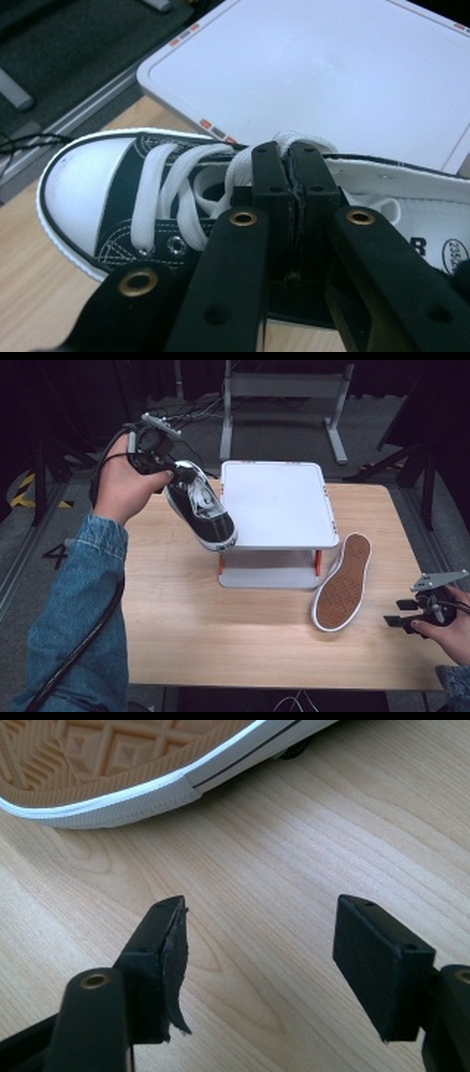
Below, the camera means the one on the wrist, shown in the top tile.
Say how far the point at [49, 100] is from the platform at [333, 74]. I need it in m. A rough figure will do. 1.40
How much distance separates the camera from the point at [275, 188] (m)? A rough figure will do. 0.09
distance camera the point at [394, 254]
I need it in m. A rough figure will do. 0.06
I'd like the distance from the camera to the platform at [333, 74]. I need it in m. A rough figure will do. 0.27
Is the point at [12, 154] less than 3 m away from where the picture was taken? yes
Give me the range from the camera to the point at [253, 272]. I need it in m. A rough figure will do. 0.06
